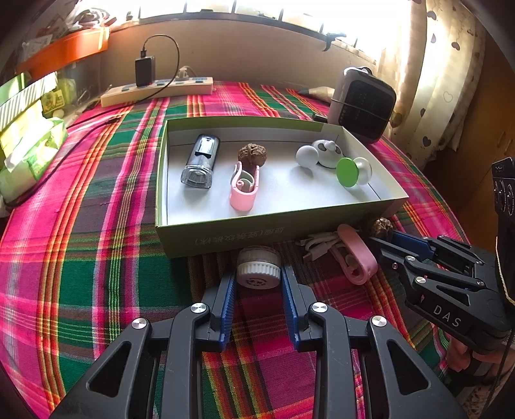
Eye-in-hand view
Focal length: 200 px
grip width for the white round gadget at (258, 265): 0.025 metres
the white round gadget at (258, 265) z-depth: 0.109 metres
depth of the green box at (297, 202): 0.180 metres
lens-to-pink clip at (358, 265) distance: 0.134 metres
